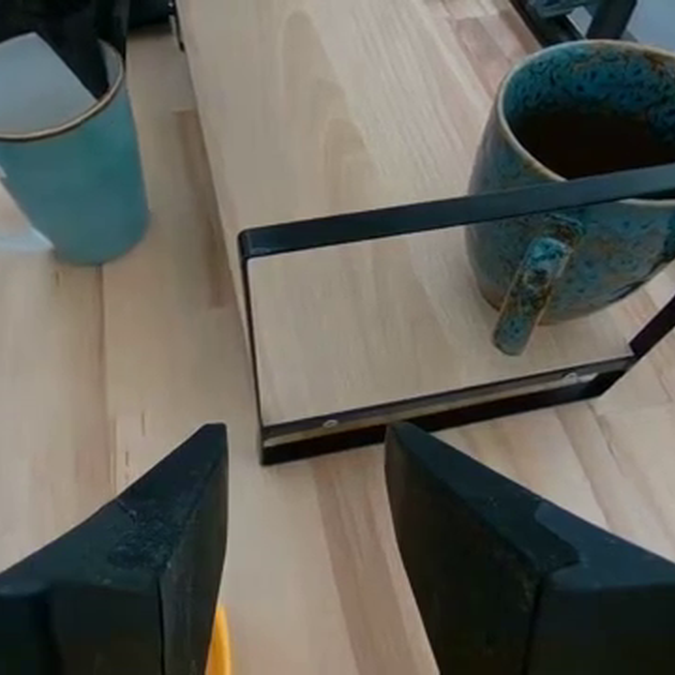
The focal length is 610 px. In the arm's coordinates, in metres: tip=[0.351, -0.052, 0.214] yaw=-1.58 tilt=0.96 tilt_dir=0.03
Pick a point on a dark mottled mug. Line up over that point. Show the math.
Dark mottled mug: pixel (608, 105)
Where the gripper would land: (304, 642)
Error right in the image ~ 0.148 m
Error up in the image ~ 0.204 m
Image right, in the arm's axes = (cos(yaw), sin(yaw)) = (cos(-1.58), sin(-1.58)) = (-0.009, -1.000)
Image up, in the arm's axes = (-sin(yaw), cos(yaw)) = (1.000, -0.009)
Move = error right * image right + error up * image up = 0.148 * (-0.009, -1.000) + 0.204 * (1.000, -0.009) = (0.203, -0.150) m
Target = tip + move = (0.351, -0.052) + (0.203, -0.150) = (0.554, -0.202) m
Length of the move = sqrt(0.203**2 + (-0.150)**2) = 0.252 m
Lined up to begin with (within 0.02 m)? 0.252 >= 0.02, so no
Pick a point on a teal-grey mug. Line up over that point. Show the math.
Teal-grey mug: pixel (55, 137)
Where the gripper would land: (304, 642)
Error right in the image ~ -0.123 m
Error up in the image ~ 0.223 m
Image right, in the arm's axes = (cos(yaw), sin(yaw)) = (cos(-1.58), sin(-1.58)) = (-0.009, -1.000)
Image up, in the arm's axes = (-sin(yaw), cos(yaw)) = (1.000, -0.009)
Move = error right * image right + error up * image up = -0.123 * (-0.009, -1.000) + 0.223 * (1.000, -0.009) = (0.224, 0.121) m
Target = tip + move = (0.351, -0.052) + (0.224, 0.121) = (0.575, 0.069) m
Length of the move = sqrt(0.224**2 + 0.121**2) = 0.255 m
Lined up to begin with (within 0.02 m)? 0.255 >= 0.02, so no
